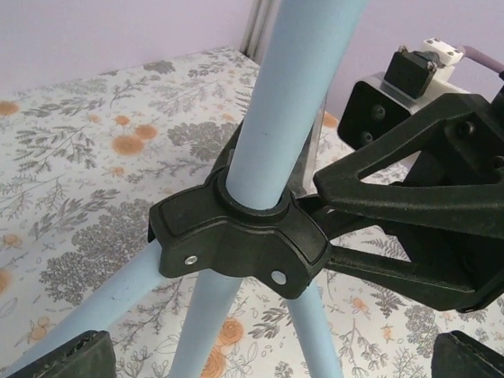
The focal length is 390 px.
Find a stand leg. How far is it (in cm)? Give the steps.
Location: (306, 308)
Endpoints: (306, 363), (337, 354)
Size in the image = √((337 - 306)² + (363 - 354)²) = 32 px
Actual size ≈ 1.3 cm
Distance from the camera = focal length × actual size / size in the image = 390 × 1.3 / 32 = 15.8 cm
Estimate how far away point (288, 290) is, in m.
0.138
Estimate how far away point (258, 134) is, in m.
0.112
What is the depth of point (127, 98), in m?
0.585
